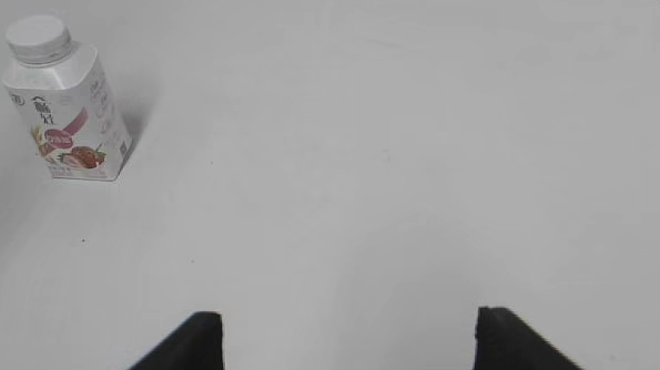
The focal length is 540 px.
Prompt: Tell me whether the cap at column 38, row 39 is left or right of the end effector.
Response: Left.

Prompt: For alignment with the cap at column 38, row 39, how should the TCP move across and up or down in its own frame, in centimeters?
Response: Left: 20 centimeters, up: 4 centimeters.

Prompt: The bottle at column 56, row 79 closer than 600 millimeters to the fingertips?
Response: Yep.

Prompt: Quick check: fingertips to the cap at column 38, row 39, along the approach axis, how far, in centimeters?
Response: 30 centimeters.

